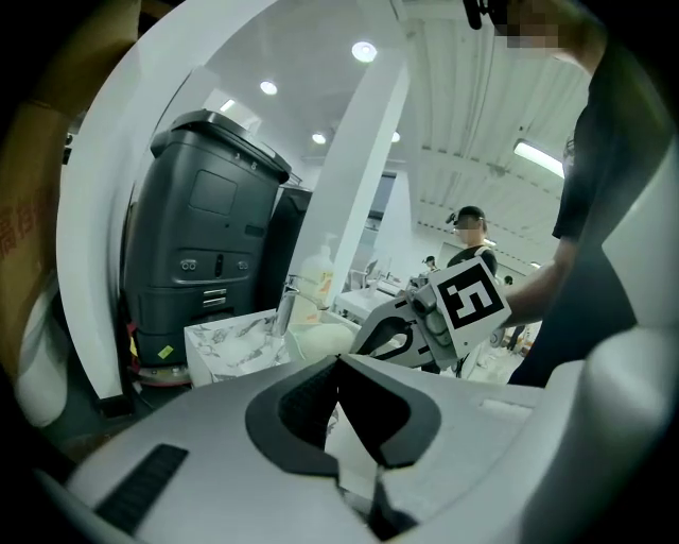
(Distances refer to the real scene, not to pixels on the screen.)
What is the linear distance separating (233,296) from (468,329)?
0.782 meters

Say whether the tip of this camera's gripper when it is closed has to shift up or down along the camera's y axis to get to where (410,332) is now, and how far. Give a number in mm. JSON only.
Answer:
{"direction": "down", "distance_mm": 21}

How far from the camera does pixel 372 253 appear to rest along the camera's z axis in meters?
1.900

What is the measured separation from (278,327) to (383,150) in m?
0.950

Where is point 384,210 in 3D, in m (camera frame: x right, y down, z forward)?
(1.708, -2.308, 5.709)

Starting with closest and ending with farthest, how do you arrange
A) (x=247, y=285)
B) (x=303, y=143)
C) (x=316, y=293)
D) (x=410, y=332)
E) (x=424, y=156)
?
1. (x=410, y=332)
2. (x=316, y=293)
3. (x=247, y=285)
4. (x=424, y=156)
5. (x=303, y=143)

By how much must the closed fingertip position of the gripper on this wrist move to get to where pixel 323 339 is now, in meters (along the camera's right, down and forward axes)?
(-0.028, 0.032, 0.082)

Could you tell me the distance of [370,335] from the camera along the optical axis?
0.201 metres

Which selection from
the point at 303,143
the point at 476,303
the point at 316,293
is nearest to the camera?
the point at 476,303

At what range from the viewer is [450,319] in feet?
0.450

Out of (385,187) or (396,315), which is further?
(385,187)

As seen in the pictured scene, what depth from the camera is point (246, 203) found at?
55.4 centimetres

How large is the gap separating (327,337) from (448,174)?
3.257 metres

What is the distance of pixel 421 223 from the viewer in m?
5.095

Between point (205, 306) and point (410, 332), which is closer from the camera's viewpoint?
point (410, 332)

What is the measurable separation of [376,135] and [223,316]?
3.551 ft

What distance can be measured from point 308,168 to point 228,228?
5333mm

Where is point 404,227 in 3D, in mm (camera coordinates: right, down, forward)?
(2296, -1551, 5289)

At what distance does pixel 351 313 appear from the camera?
0.878 meters

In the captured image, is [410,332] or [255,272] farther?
[255,272]

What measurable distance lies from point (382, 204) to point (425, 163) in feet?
12.375

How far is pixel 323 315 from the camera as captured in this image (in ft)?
1.928

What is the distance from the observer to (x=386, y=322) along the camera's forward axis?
8.01 inches

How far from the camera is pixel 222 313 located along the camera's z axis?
0.594 metres

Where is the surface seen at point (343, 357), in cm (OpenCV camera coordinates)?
(0.3, 6.0, 10.5)

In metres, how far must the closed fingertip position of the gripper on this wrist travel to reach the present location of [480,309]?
0.124

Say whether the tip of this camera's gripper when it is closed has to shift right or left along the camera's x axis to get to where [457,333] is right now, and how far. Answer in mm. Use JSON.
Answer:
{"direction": "right", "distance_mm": 105}
